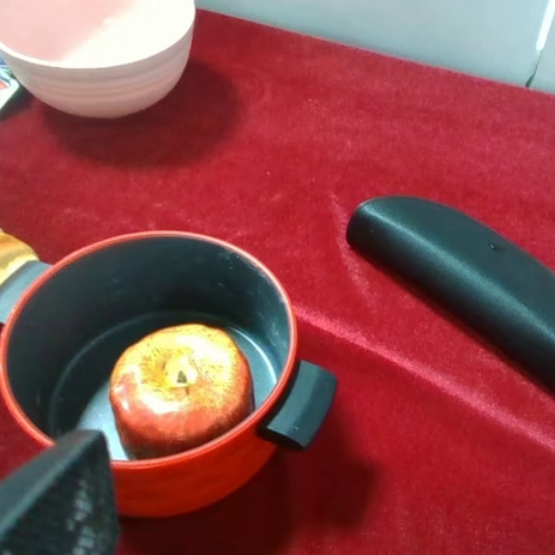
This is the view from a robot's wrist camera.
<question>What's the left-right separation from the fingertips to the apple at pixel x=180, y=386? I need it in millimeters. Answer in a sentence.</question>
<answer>With respect to the gripper tips, the lateral displacement of the apple at pixel x=180, y=386 is 88 millimeters to the left.</answer>
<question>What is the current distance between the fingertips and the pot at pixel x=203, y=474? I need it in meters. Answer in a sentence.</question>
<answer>The straight-line distance between the gripper tips and the pot at pixel x=203, y=474 is 0.245 meters.</answer>
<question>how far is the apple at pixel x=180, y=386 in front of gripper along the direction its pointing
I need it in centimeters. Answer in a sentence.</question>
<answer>The approach-axis offset between the TCP and the apple at pixel x=180, y=386 is 20.6 centimeters.</answer>
